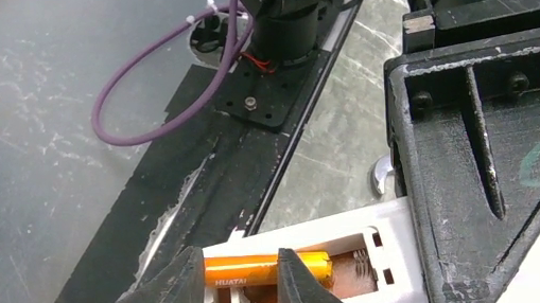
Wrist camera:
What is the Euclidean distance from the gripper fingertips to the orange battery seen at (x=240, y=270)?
About 0.005 m from the orange battery seen at (x=240, y=270).

